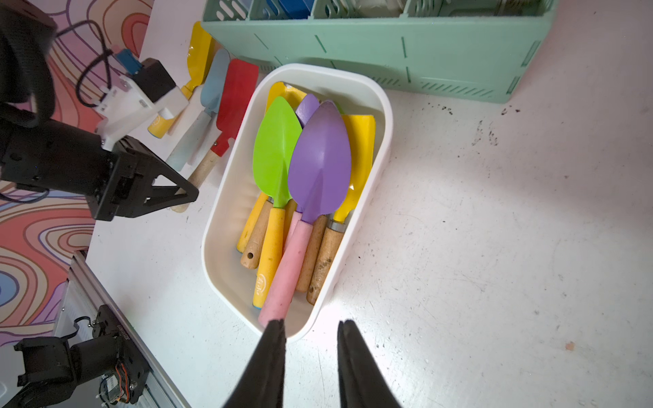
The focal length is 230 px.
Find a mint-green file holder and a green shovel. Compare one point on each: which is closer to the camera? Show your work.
Mint-green file holder: at (388, 46), depth ~ 19.1 cm
Green shovel: at (277, 148), depth ~ 25.7 cm
Comparison: 19.1 < 25.7
Answer: mint-green file holder
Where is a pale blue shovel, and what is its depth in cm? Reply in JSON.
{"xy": [212, 92], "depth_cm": 38.1}
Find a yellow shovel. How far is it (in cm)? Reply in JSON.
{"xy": [200, 53], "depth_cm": 38.7}
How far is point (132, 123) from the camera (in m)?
0.237
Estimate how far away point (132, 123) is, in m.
0.238
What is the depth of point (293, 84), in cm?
25.9
